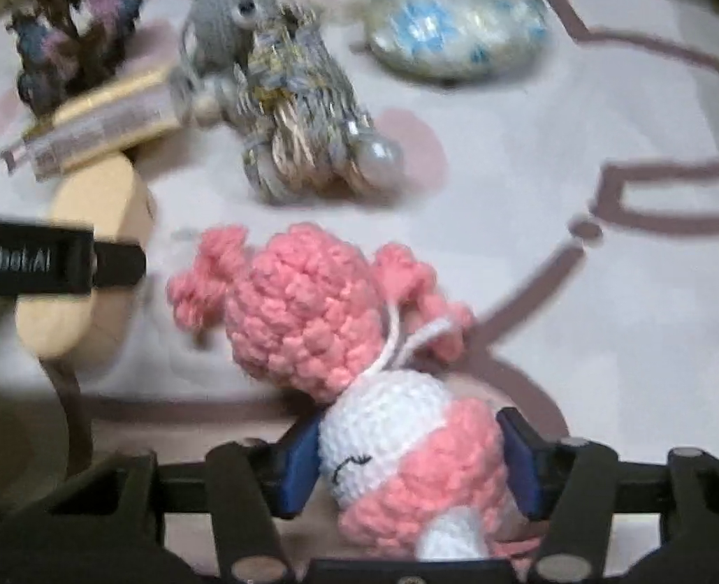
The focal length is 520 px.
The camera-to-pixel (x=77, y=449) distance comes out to 17.8 centimeters.
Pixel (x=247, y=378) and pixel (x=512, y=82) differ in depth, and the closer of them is pixel (x=247, y=378).
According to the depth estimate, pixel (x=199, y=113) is 23.1 centimeters from the camera.
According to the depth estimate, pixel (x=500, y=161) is 20.9 centimeters from the camera.
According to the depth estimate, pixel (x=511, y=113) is 21.7 centimeters from the camera.
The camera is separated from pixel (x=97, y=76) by 24.0 centimeters.
